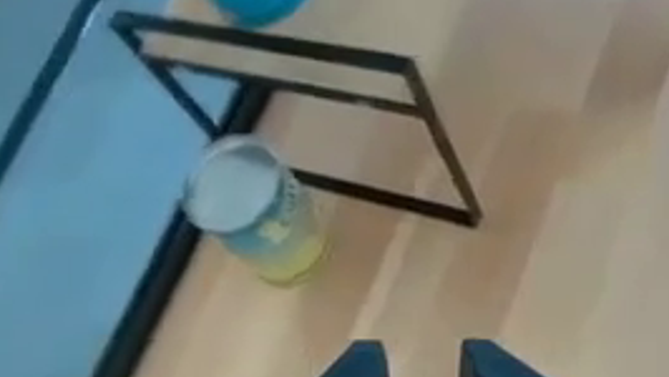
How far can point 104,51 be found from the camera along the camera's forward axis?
2.000 meters

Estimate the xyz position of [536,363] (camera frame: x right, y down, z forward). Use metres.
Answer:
(0.124, 0.108, 0.493)

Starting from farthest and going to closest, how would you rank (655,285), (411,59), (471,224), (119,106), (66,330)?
(119,106)
(66,330)
(471,224)
(655,285)
(411,59)

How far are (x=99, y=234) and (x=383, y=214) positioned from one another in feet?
4.154

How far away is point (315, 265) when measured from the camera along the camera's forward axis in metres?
0.573

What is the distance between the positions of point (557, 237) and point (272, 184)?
0.186 m

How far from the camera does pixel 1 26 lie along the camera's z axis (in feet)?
7.194

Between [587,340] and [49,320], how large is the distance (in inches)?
55.27

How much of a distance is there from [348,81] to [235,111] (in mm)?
218

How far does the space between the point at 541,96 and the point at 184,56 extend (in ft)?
0.817

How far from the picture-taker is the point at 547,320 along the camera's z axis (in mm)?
503

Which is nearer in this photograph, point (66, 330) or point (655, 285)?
point (655, 285)

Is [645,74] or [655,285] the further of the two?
[645,74]

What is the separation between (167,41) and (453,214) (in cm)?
21.9

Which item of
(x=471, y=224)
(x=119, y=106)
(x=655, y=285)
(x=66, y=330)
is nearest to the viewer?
(x=655, y=285)

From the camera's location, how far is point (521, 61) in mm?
598

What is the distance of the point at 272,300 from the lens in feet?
1.891

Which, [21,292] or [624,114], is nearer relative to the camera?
[624,114]

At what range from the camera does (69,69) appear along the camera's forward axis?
201.3cm

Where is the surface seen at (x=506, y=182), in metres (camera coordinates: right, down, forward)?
(0.118, -0.004, 0.556)

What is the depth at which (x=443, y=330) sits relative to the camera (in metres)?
0.523

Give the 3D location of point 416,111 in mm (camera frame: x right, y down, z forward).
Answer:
(44, -40, 437)

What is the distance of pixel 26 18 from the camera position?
2170 millimetres
